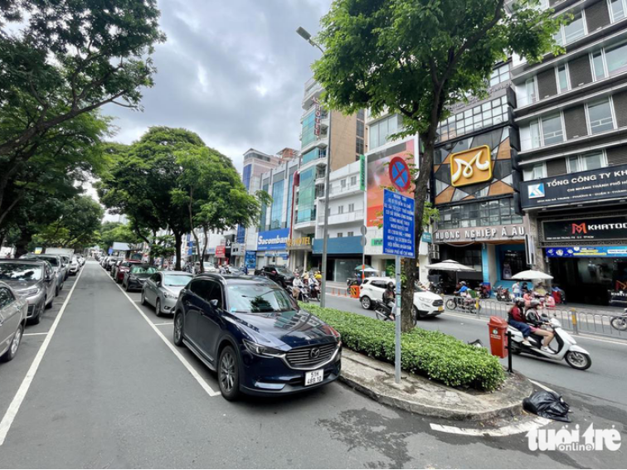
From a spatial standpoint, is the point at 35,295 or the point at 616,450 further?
the point at 35,295

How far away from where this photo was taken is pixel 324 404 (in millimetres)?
3861

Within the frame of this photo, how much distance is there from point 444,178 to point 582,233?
9670 mm

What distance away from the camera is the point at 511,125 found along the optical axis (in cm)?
2027

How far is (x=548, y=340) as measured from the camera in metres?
6.64

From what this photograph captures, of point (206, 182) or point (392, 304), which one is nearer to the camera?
point (392, 304)

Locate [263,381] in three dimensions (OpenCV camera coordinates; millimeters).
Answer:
(-644, 1870, 3534)

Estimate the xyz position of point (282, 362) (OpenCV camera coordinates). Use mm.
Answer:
(-404, 1636, 3559)

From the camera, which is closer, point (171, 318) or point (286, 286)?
point (171, 318)

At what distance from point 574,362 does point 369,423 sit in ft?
19.6

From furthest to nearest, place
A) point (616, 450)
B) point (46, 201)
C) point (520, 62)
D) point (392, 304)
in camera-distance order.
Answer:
1. point (520, 62)
2. point (46, 201)
3. point (392, 304)
4. point (616, 450)

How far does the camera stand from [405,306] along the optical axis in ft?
20.1

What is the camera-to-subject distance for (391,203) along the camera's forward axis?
178 inches

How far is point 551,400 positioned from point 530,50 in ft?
22.5

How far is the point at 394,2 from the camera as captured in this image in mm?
5616

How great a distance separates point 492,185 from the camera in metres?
20.9

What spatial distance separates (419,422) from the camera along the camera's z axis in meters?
3.59

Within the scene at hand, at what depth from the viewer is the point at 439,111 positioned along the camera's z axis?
6842 mm

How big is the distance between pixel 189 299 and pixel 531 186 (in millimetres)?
21434

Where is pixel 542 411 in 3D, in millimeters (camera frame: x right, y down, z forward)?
(3146, 2430, 3907)

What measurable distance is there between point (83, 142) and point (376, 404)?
1349 cm

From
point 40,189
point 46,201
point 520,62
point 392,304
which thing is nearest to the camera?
point 392,304

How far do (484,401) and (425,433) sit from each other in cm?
122
